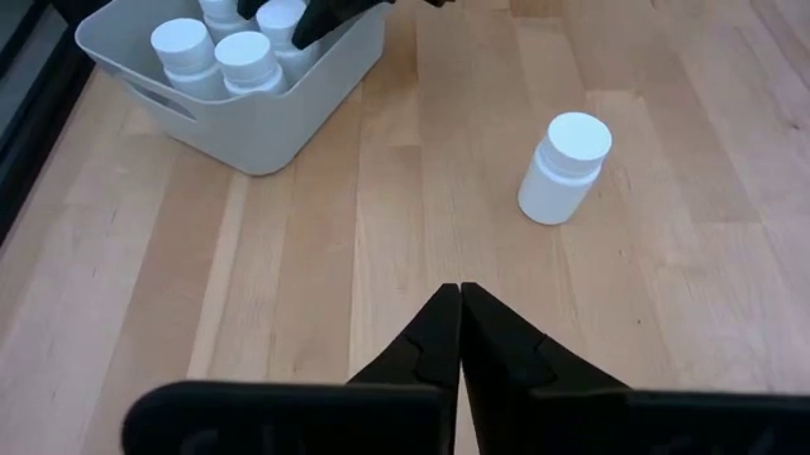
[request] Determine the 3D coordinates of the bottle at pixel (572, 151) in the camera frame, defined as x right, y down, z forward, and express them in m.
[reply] 0.090, -0.045, 0.224
